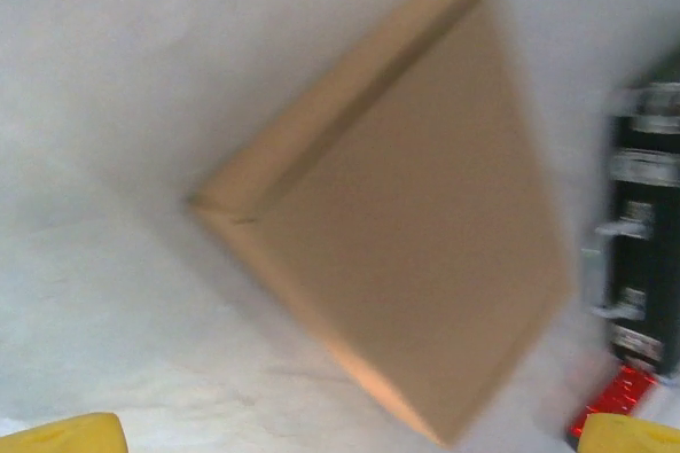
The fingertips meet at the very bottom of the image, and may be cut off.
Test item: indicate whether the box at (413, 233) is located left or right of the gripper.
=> Right.
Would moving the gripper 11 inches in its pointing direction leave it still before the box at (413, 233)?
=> No.
